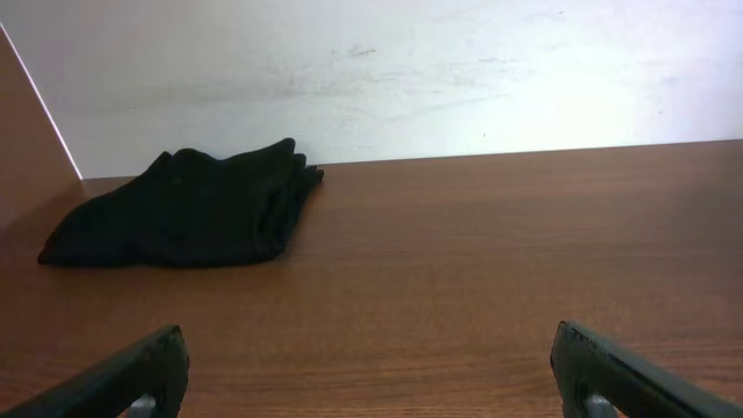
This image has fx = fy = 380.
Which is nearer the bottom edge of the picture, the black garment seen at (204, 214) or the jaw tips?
the jaw tips
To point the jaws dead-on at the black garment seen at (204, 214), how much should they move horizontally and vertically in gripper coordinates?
left by 20.5 cm, down by 13.4 cm
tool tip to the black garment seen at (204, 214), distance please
41.6 cm
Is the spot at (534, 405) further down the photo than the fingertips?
yes
